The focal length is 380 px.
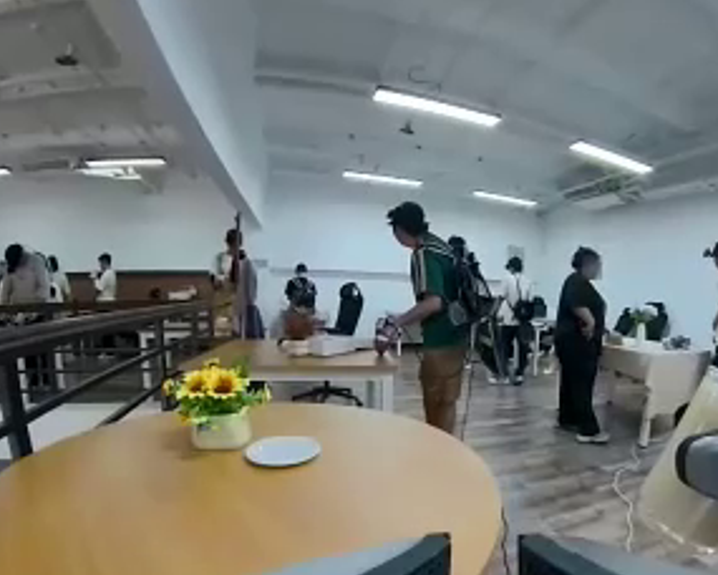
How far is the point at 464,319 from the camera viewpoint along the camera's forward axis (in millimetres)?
2067

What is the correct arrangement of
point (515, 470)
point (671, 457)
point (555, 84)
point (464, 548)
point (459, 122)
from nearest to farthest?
point (671, 457) < point (464, 548) < point (515, 470) < point (555, 84) < point (459, 122)

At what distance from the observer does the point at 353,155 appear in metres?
6.361

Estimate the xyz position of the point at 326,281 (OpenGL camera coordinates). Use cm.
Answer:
(-56.8, 11.2, -685.6)

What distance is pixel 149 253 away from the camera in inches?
252.01

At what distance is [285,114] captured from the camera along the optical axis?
5288mm

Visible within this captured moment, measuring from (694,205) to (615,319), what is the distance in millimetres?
2142

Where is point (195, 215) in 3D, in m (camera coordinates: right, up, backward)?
(-2.770, 1.226, -6.661)

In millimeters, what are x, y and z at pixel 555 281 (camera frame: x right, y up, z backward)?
(3540, 202, -6357)

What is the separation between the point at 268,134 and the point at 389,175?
1914mm

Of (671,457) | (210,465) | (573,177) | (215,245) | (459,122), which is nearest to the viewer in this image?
(671,457)

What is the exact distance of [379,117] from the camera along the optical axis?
5204 millimetres

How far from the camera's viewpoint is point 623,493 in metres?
1.568

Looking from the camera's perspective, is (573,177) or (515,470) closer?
(515,470)

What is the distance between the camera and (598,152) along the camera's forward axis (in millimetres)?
3671

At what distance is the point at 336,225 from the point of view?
6913mm

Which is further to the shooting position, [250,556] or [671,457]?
[250,556]

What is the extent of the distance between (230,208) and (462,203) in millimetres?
3962

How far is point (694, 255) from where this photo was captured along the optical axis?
12.817 feet

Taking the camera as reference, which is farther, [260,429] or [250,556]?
[260,429]

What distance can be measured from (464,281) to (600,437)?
5.808 feet

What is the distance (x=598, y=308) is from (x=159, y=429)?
2873mm

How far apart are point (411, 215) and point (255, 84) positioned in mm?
3305
